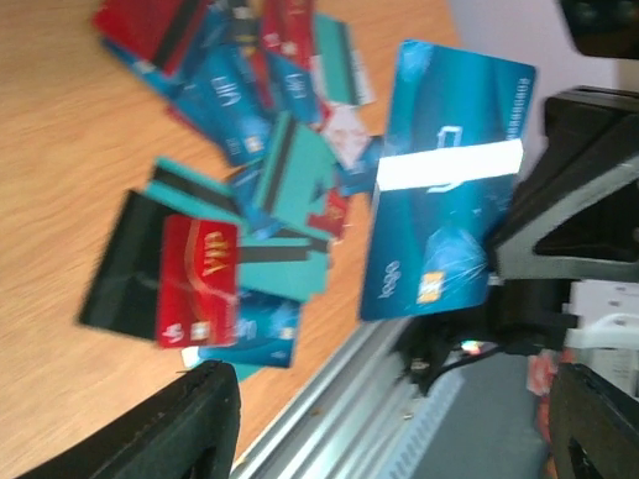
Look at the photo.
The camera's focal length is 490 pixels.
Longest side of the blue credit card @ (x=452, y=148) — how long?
8.2 cm
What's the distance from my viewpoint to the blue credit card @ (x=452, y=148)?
14.4 cm
